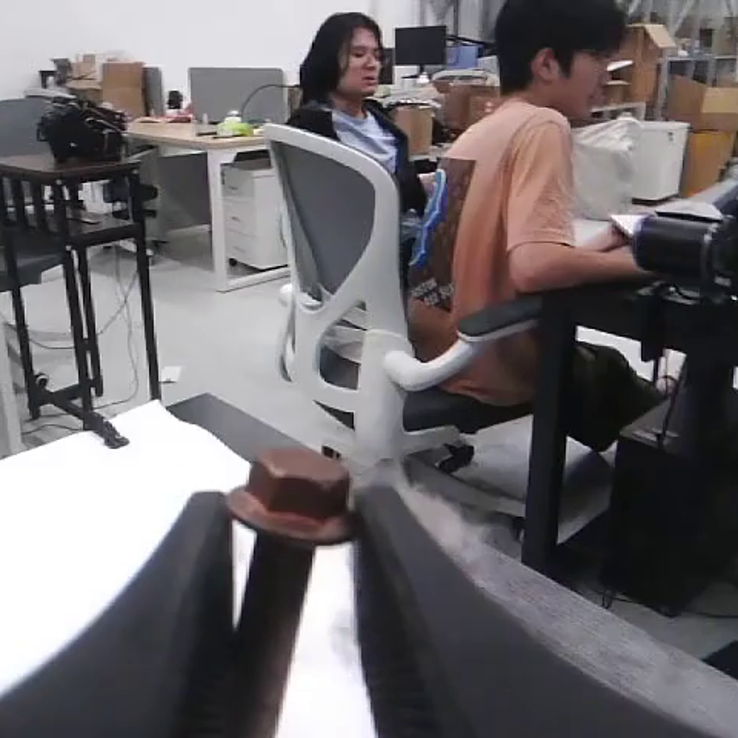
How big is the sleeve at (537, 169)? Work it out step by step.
True span ≈ 22.2 cm
Endpoints: (537, 125), (539, 242)
Apparent span = √((539 - 537)² + (242 - 125)²) = 117 px
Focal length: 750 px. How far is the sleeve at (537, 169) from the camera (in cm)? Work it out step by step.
Distance = focal length × true span / apparent span = 750 × 22.2 / 117 = 142.3 cm
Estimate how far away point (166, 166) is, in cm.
447.3
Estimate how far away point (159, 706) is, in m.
0.064
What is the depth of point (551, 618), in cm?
56.2
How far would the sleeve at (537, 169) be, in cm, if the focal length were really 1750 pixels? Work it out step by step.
Distance = focal length × true span / apparent span = 1750 × 22.2 / 117 = 332.1 cm
